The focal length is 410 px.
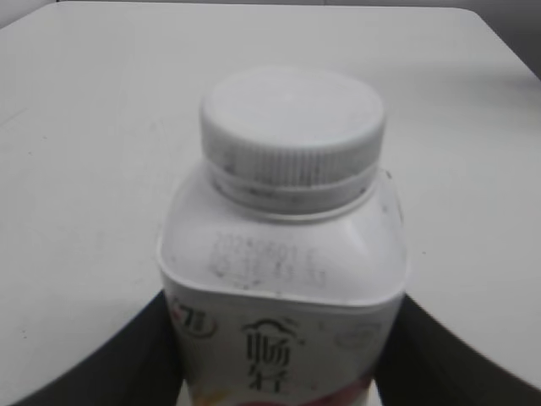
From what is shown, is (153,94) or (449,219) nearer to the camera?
(449,219)

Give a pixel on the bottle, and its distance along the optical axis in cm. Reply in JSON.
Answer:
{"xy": [284, 287], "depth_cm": 7.7}

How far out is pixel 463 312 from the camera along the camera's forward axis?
7.23 inches

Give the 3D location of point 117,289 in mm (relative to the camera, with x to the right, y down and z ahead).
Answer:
(-72, 47, 196)

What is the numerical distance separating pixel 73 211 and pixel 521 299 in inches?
9.25

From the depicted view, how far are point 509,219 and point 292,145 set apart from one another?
0.208 m

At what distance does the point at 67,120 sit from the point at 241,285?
0.300 m

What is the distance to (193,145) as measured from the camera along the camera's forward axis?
29.7 centimetres

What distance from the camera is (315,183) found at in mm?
74

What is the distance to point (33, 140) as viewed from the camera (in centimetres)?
30.2

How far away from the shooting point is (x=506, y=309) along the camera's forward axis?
0.607 feet

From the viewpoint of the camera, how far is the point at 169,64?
414mm

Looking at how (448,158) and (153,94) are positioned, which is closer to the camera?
(448,158)

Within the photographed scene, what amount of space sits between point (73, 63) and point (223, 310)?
41.4 cm

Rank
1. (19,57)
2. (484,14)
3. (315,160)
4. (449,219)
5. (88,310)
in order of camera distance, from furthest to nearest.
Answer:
(484,14) > (19,57) > (449,219) > (88,310) > (315,160)

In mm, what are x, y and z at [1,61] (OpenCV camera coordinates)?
(-271, -129, 422)

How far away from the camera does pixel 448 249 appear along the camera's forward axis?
0.700 ft

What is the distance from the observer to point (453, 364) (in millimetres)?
77
